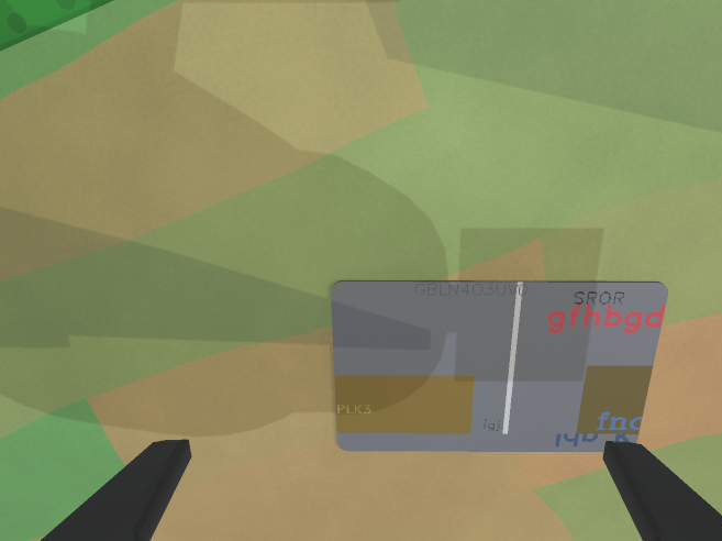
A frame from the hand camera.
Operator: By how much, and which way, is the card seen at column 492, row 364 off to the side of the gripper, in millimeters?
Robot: Right: 26mm
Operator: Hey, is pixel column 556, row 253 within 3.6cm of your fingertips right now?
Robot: No
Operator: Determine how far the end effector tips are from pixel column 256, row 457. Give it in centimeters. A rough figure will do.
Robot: Around 6cm
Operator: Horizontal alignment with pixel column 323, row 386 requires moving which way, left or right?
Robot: Left
